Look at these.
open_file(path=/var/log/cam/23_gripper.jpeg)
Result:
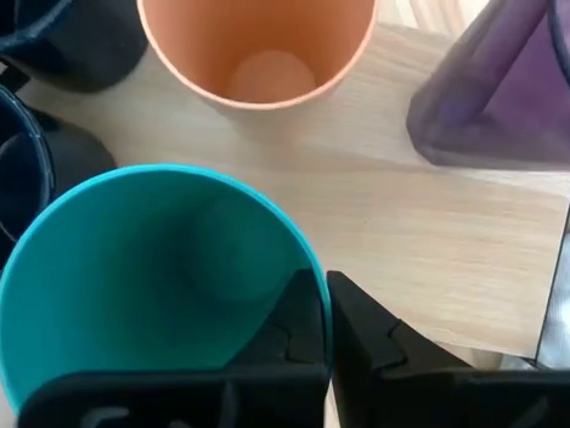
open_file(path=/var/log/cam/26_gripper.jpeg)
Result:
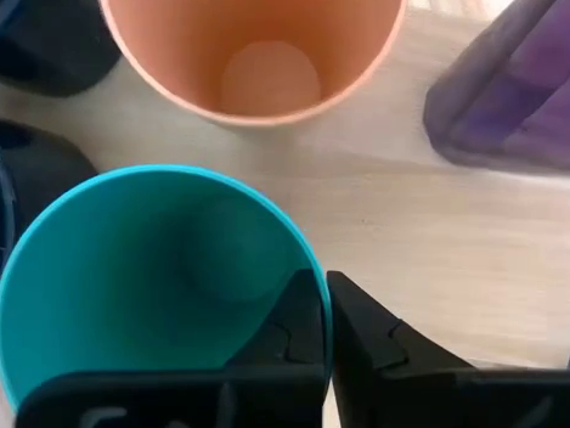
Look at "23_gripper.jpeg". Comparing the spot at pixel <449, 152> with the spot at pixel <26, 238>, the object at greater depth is the spot at pixel <449, 152>.
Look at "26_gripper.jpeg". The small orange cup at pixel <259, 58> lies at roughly 23.3 cm from the camera.
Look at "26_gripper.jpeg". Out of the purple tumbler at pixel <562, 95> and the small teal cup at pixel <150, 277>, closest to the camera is the purple tumbler.
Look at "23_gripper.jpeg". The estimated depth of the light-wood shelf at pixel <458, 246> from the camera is 27.6 cm.
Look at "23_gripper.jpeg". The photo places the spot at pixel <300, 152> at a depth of 26.9 cm.
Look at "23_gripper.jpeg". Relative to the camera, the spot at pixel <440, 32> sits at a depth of 27.4 cm.
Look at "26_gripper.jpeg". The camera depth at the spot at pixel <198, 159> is 24.0 cm.
